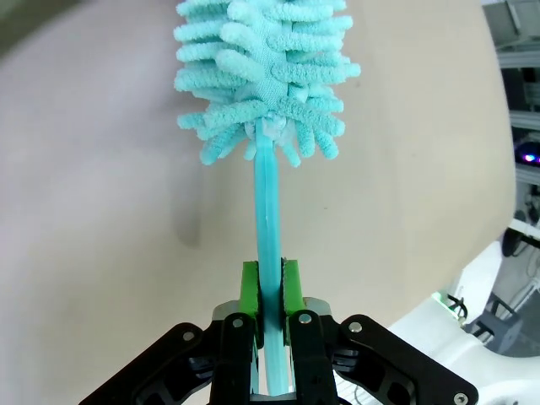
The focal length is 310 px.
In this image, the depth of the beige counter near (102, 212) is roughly 20.2 cm.
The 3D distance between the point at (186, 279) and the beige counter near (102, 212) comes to 8.5 cm.
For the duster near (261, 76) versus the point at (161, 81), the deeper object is the point at (161, 81).
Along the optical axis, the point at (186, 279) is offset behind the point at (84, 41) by 7.0 cm.
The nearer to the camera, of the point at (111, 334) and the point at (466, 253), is the point at (111, 334).
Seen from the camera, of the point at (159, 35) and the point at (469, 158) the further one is the point at (469, 158).
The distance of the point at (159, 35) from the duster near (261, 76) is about 13.0 cm.
